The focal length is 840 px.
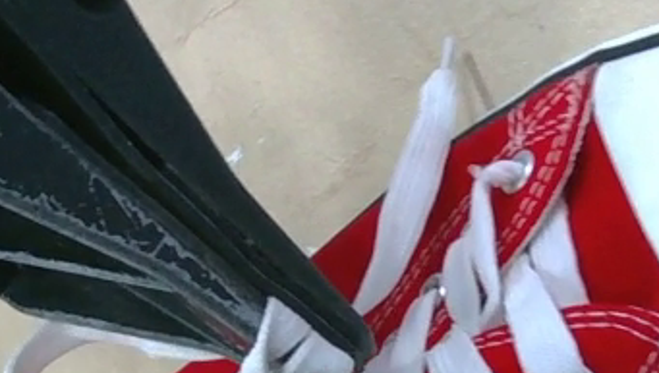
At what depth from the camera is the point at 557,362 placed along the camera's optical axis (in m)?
0.143

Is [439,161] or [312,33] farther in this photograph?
[312,33]

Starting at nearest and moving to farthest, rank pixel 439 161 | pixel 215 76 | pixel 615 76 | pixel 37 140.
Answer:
pixel 37 140, pixel 615 76, pixel 439 161, pixel 215 76

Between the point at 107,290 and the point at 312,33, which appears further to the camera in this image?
the point at 312,33

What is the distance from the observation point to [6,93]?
133 millimetres

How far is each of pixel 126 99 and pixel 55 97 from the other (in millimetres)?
11

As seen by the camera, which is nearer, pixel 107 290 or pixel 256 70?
pixel 107 290

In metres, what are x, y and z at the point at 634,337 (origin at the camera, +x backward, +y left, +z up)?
(-0.138, -0.052, -0.026)

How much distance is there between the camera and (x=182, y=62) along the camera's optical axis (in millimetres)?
325

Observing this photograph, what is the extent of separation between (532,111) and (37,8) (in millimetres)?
99

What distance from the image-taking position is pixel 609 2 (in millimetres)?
211

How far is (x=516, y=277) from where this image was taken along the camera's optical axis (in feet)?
0.532

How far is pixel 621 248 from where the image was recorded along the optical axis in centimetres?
14.7

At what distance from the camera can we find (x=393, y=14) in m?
0.259

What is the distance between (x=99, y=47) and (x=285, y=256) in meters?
0.046

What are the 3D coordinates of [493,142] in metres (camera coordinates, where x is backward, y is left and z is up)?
(-0.185, -0.036, 0.009)

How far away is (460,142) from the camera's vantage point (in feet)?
0.639

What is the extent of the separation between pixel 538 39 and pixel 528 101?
0.046 meters

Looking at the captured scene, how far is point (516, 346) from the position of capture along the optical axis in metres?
0.149

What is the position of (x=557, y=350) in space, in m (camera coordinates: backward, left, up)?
(-0.143, -0.040, -0.029)

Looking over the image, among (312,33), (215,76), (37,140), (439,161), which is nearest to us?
(37,140)

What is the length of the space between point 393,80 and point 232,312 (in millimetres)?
125
